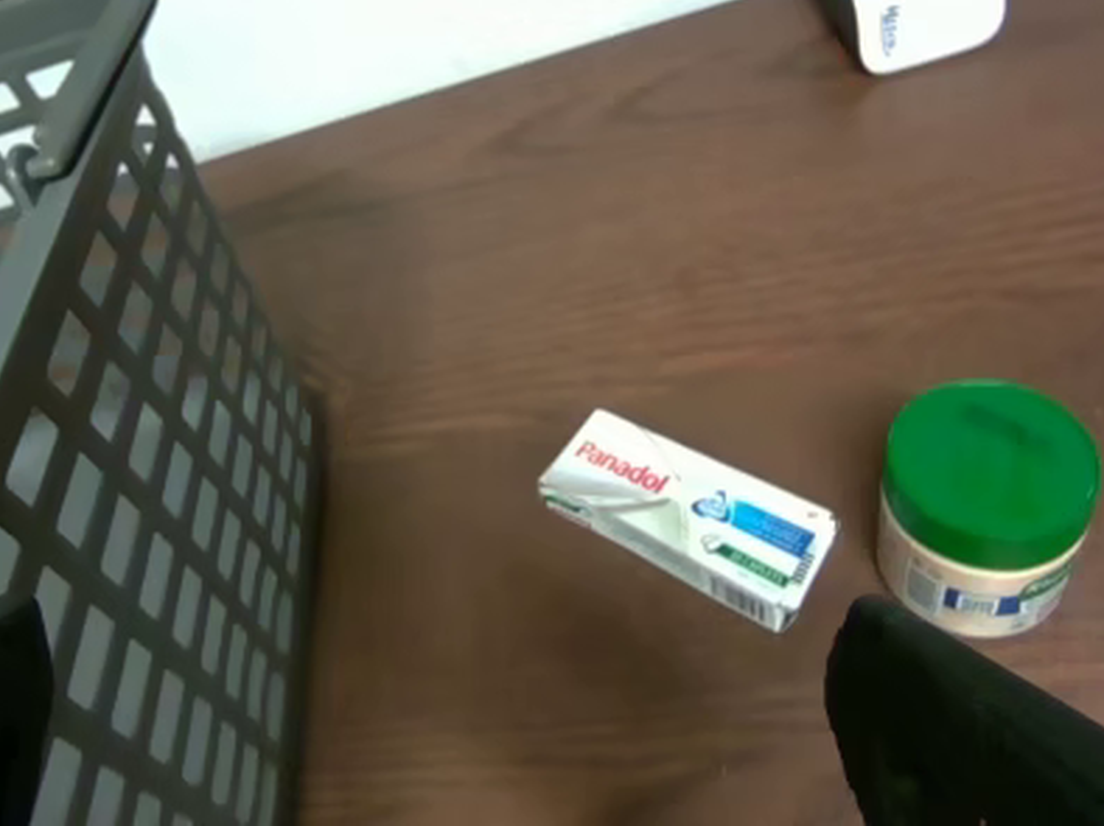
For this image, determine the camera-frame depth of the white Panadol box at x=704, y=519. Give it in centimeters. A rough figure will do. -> 39 centimeters.
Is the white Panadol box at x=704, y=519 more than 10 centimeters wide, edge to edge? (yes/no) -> No.
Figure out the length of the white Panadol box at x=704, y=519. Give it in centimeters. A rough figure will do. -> 12 centimeters.
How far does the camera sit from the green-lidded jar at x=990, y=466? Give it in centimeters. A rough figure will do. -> 31 centimeters.
